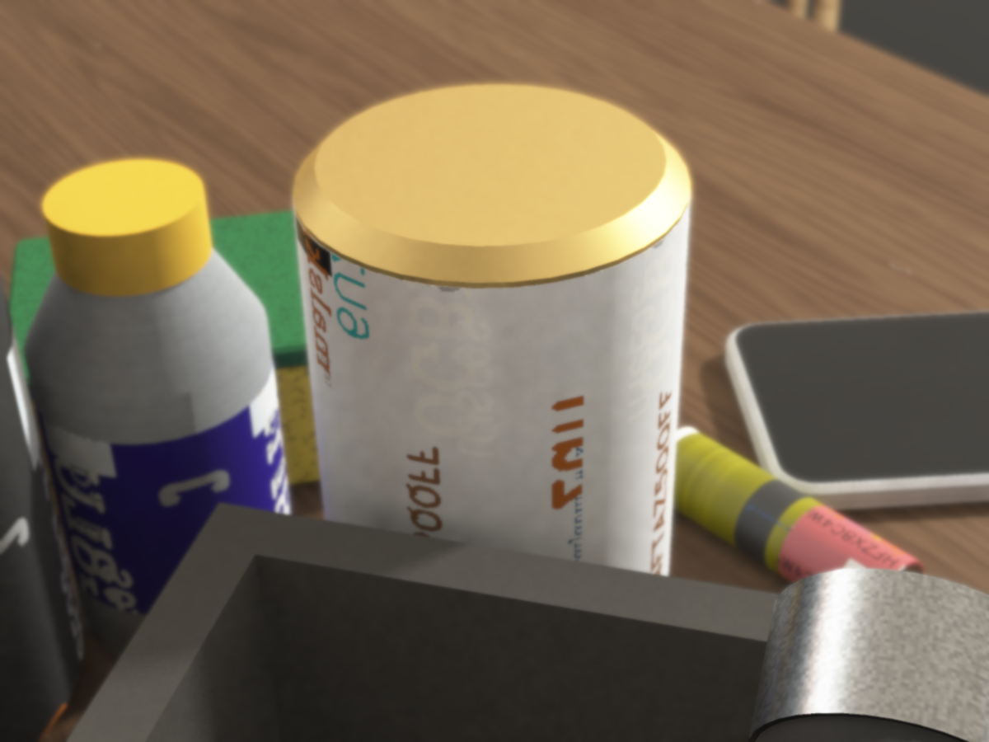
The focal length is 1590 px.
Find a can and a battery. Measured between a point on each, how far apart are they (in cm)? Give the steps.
Can: pixel (498, 321), depth ≈ 24.2 cm
Battery: pixel (771, 515), depth ≈ 35.0 cm
Difference in the image plane ≈ 7.2 cm
Depth difference = 35.0 - 24.2 = 10.8 cm
Straight-line distance = √(difference in the image plane² + depth difference²) = √(7.2² + 10.8²) = 13.0 cm
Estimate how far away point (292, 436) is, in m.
0.377
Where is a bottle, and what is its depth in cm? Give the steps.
Position in the image: (147, 385)
Opposite edges: (40, 426), (274, 373)
Size in the image = √((274 - 40)² + (426 - 373)²) = 240 px
Real size ≈ 4.7 cm
Depth = focal length × real size / size in the image = 1590 × 4.7 / 240 = 31.1 cm
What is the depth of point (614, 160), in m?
0.261
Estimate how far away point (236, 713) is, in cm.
25.5
